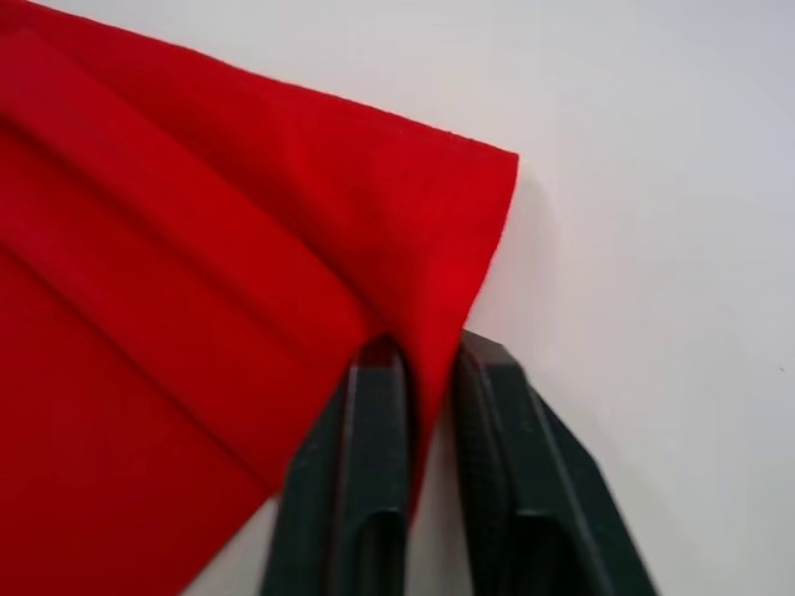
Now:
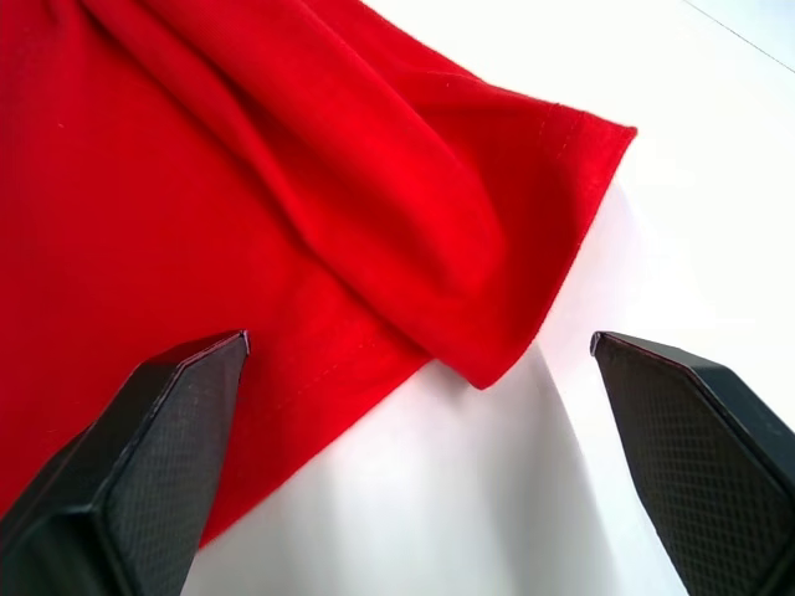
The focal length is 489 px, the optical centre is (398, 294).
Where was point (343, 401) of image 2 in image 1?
[185, 538]
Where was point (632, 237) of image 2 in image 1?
[528, 220]
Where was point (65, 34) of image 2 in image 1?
out of view
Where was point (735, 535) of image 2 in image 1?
on the gripper
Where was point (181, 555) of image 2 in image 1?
on the gripper
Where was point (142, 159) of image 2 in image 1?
out of view
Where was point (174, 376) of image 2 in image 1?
on the gripper
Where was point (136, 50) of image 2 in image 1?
out of view
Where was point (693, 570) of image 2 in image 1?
on the gripper
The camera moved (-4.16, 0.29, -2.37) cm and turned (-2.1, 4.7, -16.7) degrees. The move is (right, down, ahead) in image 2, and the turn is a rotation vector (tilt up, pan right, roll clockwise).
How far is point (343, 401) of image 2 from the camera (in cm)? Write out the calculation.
In image 1: (185, 538)
Lens distortion: small
Without the rotation = (185, 538) rotated by (2.1, -4.7, 16.7) degrees = (78, 448)
Disparity in x = 78 − 343 = -265 px
Pixels from centre = 78 − 398 = -320 px
Depth = (focal length × move right − pixels from centre × move ahead) ÷ disparity = (489 × (-4.16) − (-320) × (-2.37)) ÷ (-265) = (-2034.24 − 758.4) ÷ (-265) = -2792.64 ÷ (-265) = 10.5 cm
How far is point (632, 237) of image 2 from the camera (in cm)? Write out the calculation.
In image 1: (528, 220)
Lens distortion: small
Without the rotation = (528, 220) rotated by (2.1, -4.7, 16.7) degrees = (505, 238)
Disparity in x = 505 − 632 = -127 px
Pixels from centre = 505 − 398 = 107 px
Depth = (focal length × move right − pixels from centre × move ahead) ÷ disparity = (489 × (-4.16) − 107 × (-2.37)) ÷ (-127) = (-2034.24 − (-253.59)) ÷ (-127) = -1780.65 ÷ (-127) = 14.0 cm
